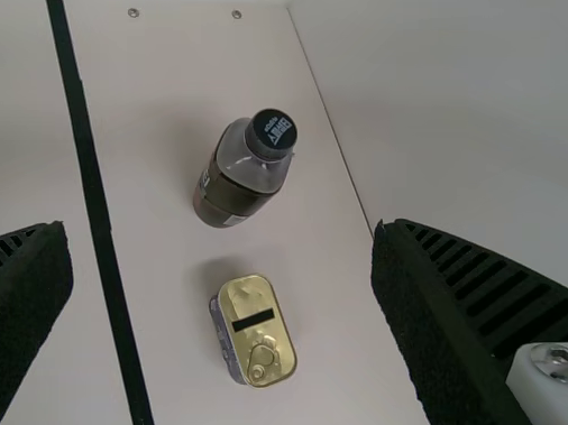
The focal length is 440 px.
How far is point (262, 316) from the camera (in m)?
0.42
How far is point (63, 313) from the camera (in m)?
0.40
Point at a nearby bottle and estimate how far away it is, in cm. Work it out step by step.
Location: (230, 191)
Opposite edges: (213, 152), (281, 186)
Size in pixels = √((281 - 213)² + (186 - 152)²) = 76 px
Physical size ≈ 6.6 cm
Distance from the camera = focal length · physical size / size in pixels = 440 · 6.6 / 76 = 38.2 cm
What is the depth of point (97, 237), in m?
0.44
